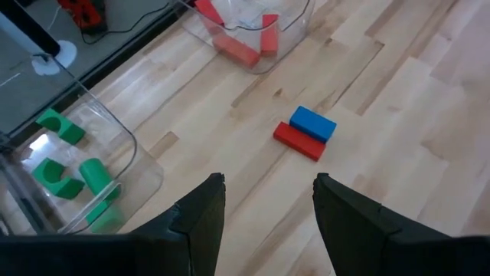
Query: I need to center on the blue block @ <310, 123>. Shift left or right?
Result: right
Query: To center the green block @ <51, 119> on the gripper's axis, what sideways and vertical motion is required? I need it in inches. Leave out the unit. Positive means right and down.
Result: (-12.9, 1.9)
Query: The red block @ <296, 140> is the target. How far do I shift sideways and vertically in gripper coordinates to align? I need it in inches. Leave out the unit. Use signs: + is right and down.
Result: (2.4, 2.6)
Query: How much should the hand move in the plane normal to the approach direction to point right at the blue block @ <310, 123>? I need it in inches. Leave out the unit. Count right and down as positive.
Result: (3.1, 1.6)
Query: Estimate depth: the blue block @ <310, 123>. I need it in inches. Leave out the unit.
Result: 13.8
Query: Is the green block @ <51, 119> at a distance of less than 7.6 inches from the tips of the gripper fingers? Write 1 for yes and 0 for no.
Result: 0
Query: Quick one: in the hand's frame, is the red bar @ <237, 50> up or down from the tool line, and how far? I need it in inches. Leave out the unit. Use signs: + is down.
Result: -2.1
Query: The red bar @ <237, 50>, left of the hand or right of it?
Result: left
